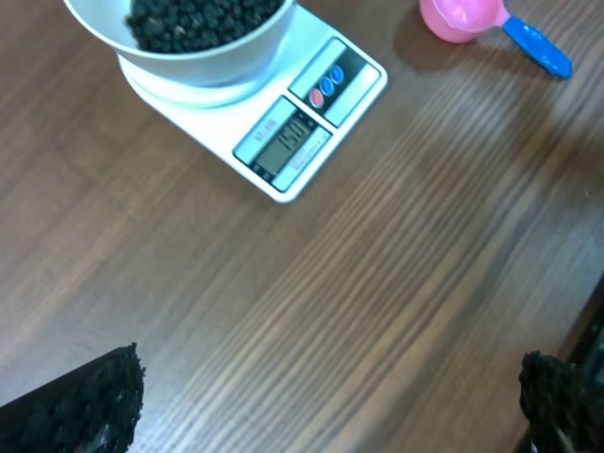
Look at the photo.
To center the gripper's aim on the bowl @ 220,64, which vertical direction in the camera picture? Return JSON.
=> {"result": "up"}
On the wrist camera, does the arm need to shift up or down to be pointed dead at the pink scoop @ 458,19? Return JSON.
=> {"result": "up"}
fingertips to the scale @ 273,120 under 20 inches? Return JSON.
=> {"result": true}
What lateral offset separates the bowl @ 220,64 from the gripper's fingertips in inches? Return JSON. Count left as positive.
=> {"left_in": 3}
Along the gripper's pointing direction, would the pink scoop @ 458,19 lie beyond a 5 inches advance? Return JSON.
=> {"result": true}
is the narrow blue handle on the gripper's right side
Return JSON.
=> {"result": true}
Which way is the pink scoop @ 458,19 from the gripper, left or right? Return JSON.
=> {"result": "right"}
